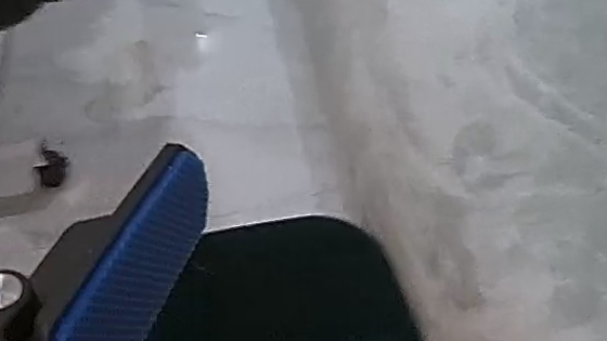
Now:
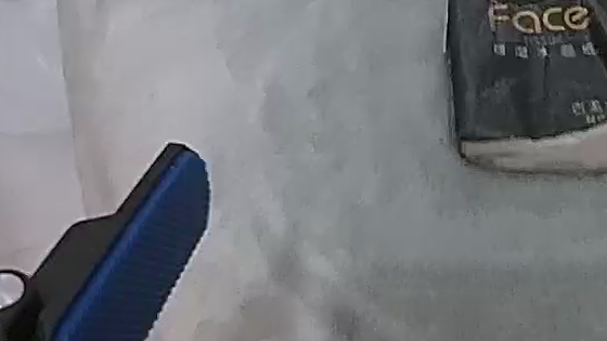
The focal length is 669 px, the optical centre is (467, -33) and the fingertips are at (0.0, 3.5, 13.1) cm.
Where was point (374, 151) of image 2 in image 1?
[579, 37]
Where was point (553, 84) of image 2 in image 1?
out of view
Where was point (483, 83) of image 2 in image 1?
out of view
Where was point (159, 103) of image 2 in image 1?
[444, 17]
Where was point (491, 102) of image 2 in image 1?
out of view
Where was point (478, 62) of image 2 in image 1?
out of view
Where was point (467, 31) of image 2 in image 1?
out of view
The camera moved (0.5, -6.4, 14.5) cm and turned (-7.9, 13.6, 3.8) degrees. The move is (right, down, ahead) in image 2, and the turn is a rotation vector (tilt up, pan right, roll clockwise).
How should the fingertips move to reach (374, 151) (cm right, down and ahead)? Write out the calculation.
In image 1: (579, 37)
Lens distortion: small
Without the rotation = (579, 37) rotated by (7.9, -13.6, -3.8) degrees = (420, -58)
Parallax in y = -58 - 151 = -209 px
Pixels from centre = -58 - (-33) = -25 px
Depth = (focal length · move down - pixels from centre · move ahead) / parallax = (669 · (-6.4) - (-25) · 14.5) / (-209) = (-4281.6 - (-362.5)) / (-209) = -3919.1 / (-209) = 18.8 cm
Right of the camera ≈ -2.7 cm
Down from the camera ≈ 5.4 cm
From the fingertips = (right, down, depth) - fingertips = (-2.7, 5.4, 18.8) - (0.0, 3.5, 13.1) = (-2.7, 1.9, 5.7) cm
Between the fingers? no
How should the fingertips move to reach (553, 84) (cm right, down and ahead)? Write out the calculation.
In image 1: out of view, so can't triangulate
Estimated depth ≈ 17.9 cm
Right of the camera = (x - centre x) · depth / focal length = (553 - 467) · 17.9 / 669 = 2.3 cm
Down from the camera = (y - centre y) · depth / focal length = (84 - (-33)) · 17.9 / 669 = 3.1 cm
From the fingertips = (right, down, depth) - fingertips = (2.3, 3.1, 17.9) - (0.0, 3.5, 13.1) = (2.3, -0.4, 4.8) cm
Between the fingers? no
